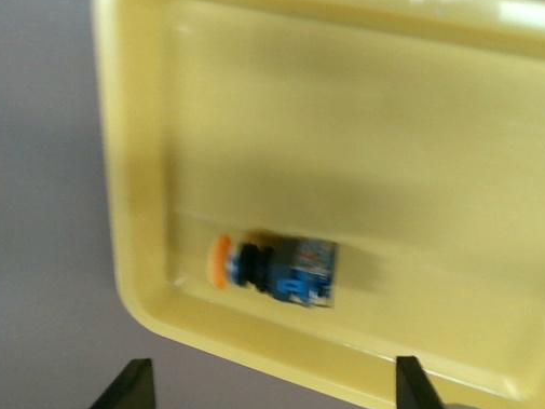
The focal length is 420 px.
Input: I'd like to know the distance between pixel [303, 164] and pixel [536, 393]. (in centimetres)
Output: 21.8 centimetres
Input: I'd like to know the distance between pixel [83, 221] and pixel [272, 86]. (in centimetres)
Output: 20.2 centimetres
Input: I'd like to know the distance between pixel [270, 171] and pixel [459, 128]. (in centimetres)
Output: 11.6 centimetres
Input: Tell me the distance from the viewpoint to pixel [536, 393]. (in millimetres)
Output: 262 millimetres
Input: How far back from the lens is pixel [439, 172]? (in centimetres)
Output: 23.1 centimetres
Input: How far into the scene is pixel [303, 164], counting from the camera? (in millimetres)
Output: 260 millimetres
